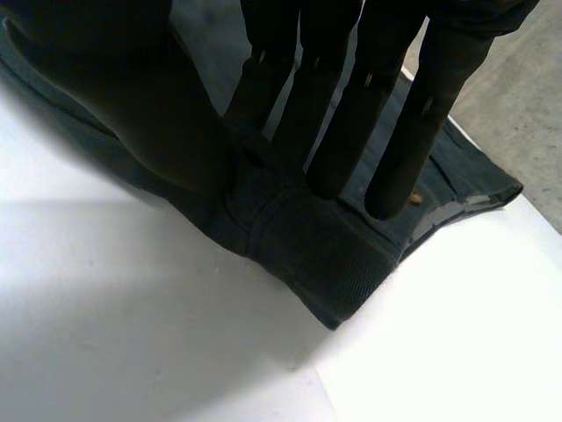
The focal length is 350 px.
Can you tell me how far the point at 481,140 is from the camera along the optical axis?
1.891 ft

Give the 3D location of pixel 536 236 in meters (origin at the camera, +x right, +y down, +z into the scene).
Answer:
(0.314, 0.035, 0.417)

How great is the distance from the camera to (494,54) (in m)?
0.56

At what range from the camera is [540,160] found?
1.691 feet

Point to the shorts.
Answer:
[326,245]

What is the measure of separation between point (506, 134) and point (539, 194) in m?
0.11

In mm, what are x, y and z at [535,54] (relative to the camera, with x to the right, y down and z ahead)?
(391, -234, 521)

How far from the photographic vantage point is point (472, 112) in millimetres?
586

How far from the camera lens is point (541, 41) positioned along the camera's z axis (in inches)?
20.28

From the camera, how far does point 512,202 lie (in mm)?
456

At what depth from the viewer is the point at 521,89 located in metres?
0.53

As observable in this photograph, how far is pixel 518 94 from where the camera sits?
536 millimetres
